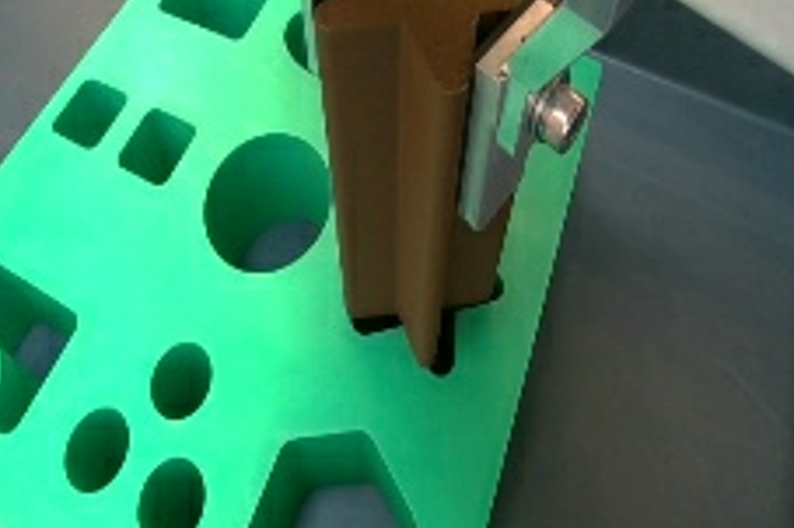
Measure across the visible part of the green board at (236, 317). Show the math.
True size ≈ 22.1 cm
Opposite edges: (1, 165), (494, 484)
Apparent size = sqrt((494 - 1)^2 + (484 - 165)^2) = 587 px
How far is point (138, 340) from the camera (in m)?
0.194
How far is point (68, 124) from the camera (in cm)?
24.7
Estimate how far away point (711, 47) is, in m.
0.280
